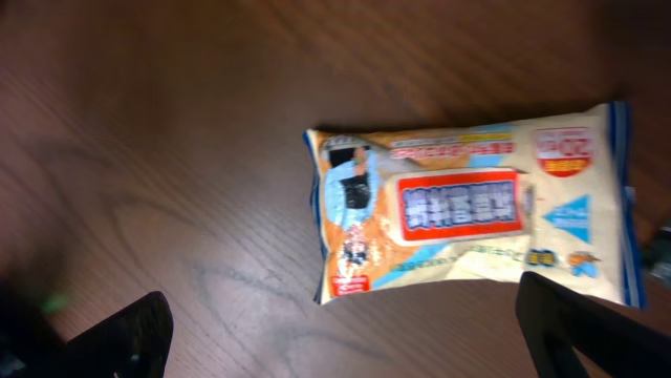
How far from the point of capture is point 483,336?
0.268 metres

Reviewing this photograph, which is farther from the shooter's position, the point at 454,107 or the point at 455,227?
the point at 454,107

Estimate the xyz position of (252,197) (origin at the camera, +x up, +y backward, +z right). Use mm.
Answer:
(-9, -297, -70)

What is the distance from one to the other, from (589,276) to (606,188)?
0.192 ft

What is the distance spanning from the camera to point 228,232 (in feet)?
0.995

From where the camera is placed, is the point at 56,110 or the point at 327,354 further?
the point at 56,110

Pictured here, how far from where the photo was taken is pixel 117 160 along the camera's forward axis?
12.60 inches

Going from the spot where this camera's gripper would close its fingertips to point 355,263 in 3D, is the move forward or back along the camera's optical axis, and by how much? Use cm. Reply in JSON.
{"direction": "forward", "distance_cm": 14.5}

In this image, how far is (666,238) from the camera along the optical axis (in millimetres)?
239

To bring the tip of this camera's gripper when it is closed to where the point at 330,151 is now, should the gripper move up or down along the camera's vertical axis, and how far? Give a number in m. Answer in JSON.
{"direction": "up", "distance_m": 0.061}

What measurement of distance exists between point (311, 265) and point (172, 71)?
0.213m

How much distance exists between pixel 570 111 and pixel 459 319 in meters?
0.178

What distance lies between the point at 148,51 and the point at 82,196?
155 mm

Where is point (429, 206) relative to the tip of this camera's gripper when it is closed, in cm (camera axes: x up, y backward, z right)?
(2.2, -13.5, 6.5)

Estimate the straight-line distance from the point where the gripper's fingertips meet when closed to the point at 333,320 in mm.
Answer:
210

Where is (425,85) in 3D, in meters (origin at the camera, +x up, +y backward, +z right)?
(0.080, -0.265, 0.072)

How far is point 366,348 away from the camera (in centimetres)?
28.6

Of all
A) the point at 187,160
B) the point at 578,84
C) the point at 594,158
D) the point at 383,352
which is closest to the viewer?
the point at 594,158

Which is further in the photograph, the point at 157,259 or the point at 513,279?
the point at 157,259

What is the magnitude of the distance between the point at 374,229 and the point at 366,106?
102 millimetres

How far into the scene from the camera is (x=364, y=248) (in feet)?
0.778

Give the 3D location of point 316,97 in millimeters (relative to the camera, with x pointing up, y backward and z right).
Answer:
(75, -282, -14)

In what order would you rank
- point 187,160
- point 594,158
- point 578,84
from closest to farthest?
point 594,158 → point 578,84 → point 187,160

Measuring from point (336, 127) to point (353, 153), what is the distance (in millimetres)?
47

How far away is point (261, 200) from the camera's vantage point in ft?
0.971

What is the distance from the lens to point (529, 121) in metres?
0.229

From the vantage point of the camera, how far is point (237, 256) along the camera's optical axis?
303 mm
